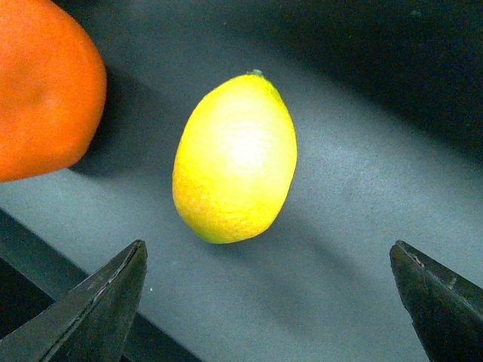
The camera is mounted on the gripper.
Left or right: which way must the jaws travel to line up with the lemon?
To line up with the lemon, the gripper must shift left.
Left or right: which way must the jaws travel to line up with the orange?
To line up with the orange, the gripper must shift left.
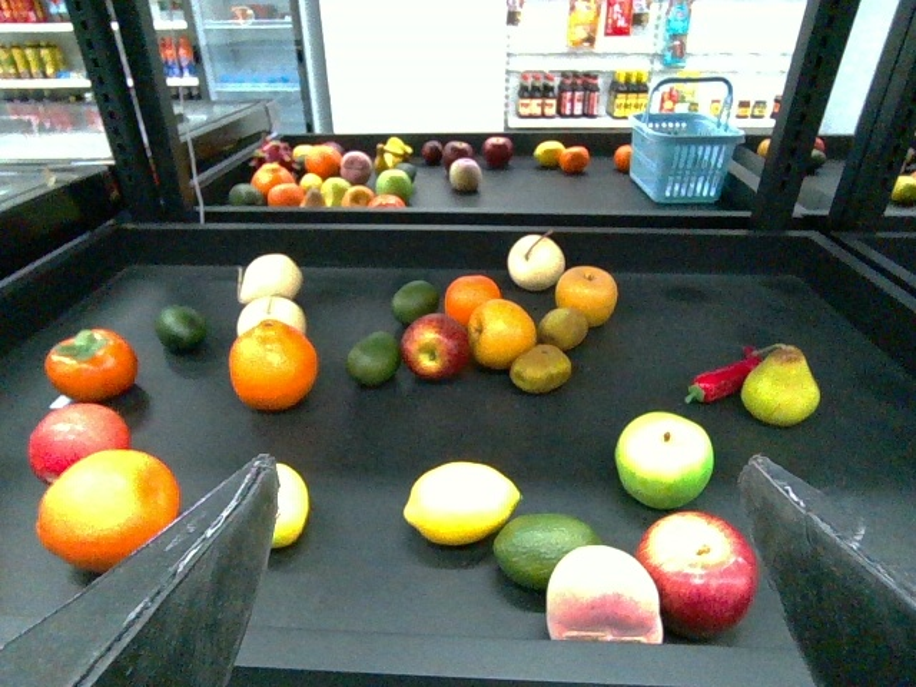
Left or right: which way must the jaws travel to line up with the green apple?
To line up with the green apple, the gripper must shift right.
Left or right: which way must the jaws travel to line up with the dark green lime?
To line up with the dark green lime, the gripper must shift right.
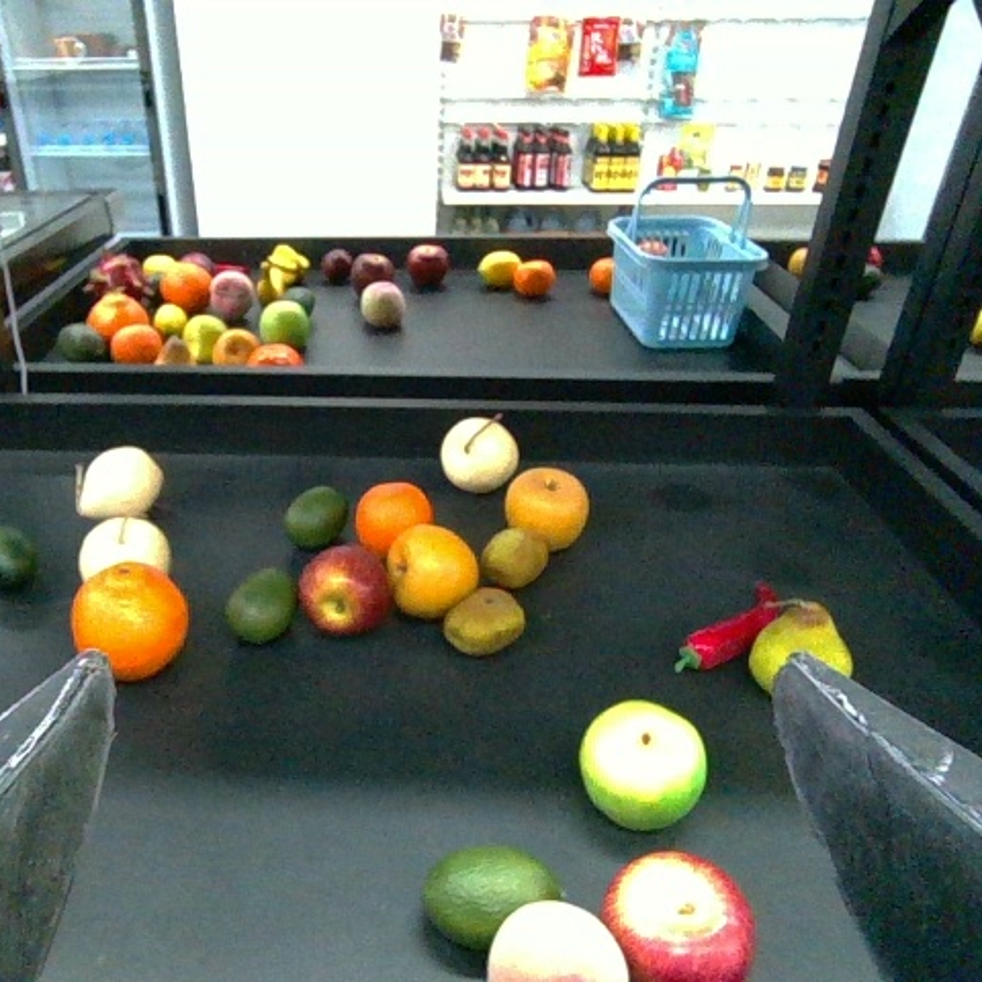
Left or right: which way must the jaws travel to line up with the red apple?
To line up with the red apple, the gripper must shift right.
